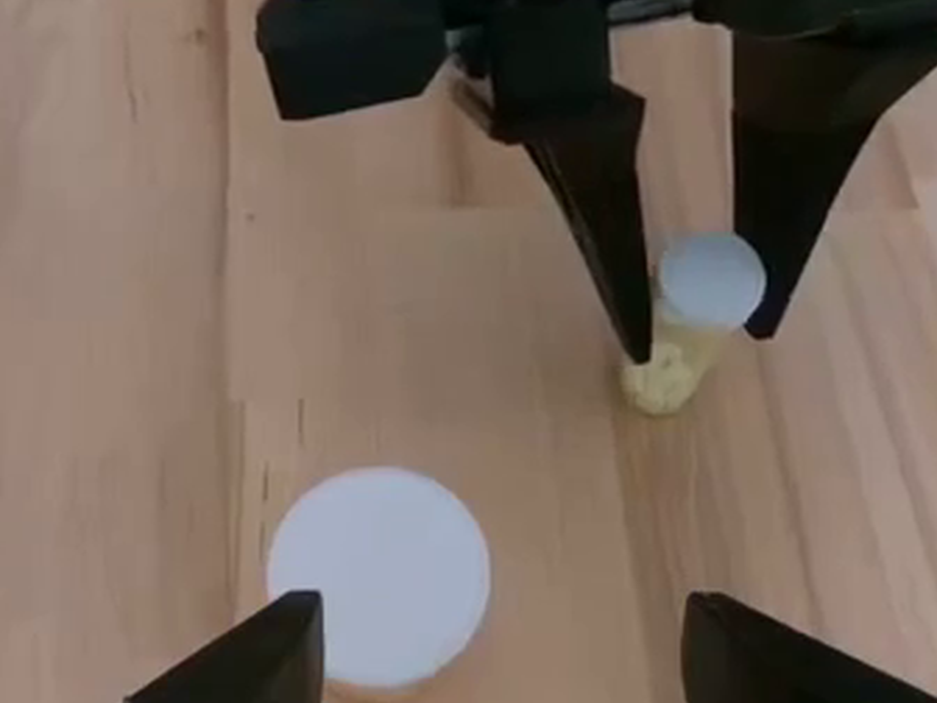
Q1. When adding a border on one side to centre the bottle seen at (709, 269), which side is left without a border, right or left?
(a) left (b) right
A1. a

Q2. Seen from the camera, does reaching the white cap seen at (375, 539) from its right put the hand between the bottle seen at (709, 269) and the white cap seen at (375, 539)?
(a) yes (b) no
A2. a

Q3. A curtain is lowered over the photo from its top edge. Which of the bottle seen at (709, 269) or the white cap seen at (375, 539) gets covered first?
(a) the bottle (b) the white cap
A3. a

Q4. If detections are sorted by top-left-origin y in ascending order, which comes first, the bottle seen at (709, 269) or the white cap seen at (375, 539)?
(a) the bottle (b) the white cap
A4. a

